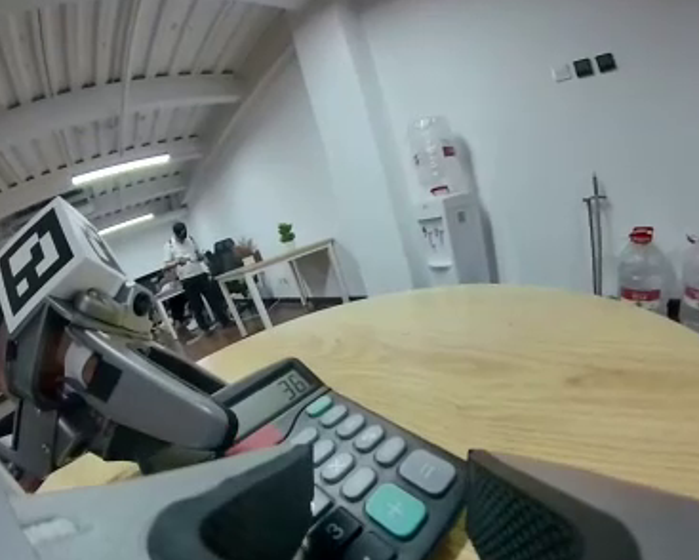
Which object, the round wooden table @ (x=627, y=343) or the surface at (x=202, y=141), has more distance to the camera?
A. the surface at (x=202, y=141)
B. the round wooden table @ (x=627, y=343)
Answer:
A.
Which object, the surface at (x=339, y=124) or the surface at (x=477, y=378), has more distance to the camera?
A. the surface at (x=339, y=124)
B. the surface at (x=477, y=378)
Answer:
A.
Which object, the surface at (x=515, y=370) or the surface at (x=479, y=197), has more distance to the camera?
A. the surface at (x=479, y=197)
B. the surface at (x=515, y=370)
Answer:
A.
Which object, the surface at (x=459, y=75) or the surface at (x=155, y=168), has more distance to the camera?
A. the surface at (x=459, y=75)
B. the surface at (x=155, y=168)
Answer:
B.
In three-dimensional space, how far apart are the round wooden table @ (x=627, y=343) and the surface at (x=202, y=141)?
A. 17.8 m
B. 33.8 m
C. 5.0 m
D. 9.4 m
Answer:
C.
